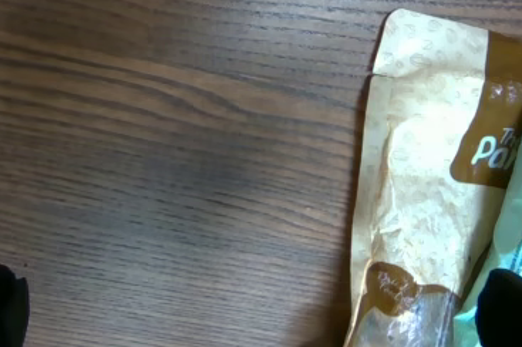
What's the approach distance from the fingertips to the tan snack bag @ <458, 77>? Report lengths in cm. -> 10.7 cm
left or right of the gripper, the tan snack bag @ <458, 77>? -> Right
